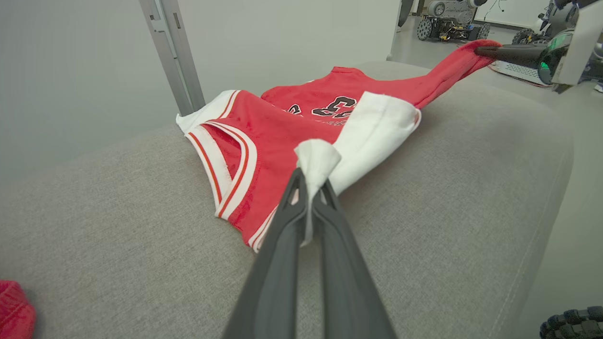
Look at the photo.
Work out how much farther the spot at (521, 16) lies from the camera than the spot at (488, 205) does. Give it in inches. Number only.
84.6
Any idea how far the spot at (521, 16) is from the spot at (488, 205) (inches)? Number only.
139.9
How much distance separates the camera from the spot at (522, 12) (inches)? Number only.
93.9
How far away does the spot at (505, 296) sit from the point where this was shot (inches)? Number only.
7.9
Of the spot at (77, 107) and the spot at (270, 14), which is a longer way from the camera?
spot at (270, 14)
